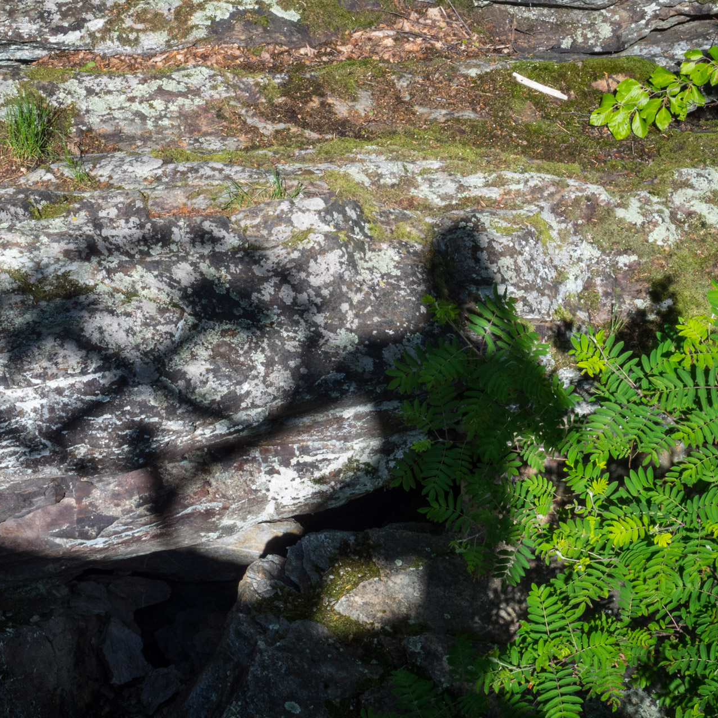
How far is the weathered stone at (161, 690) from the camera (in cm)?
432.4
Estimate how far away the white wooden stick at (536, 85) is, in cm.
453.5
